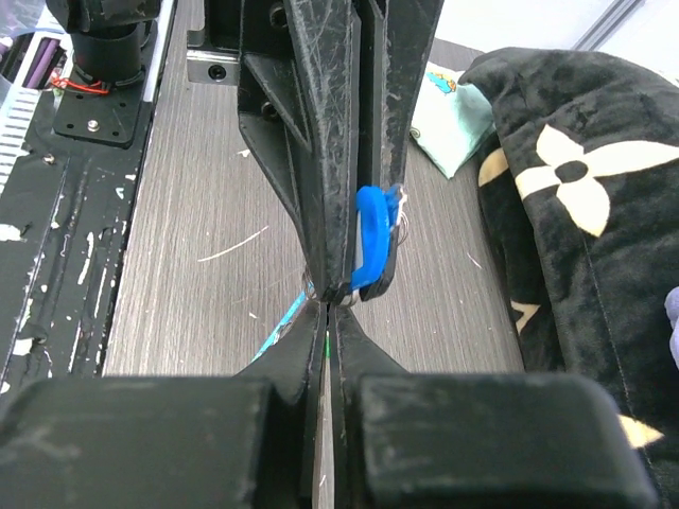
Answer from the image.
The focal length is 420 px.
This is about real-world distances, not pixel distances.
* **point-to-point distance the point at column 301, row 199–the point at column 677, row 216:** 36.0 centimeters
* **the point at column 649, row 215 depth from viewpoint:** 34.6 centimeters
* **farther of the point at column 301, row 199 and the point at column 590, row 312:** the point at column 590, row 312
* **camera depth of the point at column 677, row 216:** 33.6 centimeters
* **depth reading for the point at column 65, row 85:** 42.2 centimeters
* **direct distance the point at column 224, row 364–the point at column 65, row 85:** 33.0 centimeters
* **camera-to-point at column 45, row 40 distance:** 44.8 centimeters
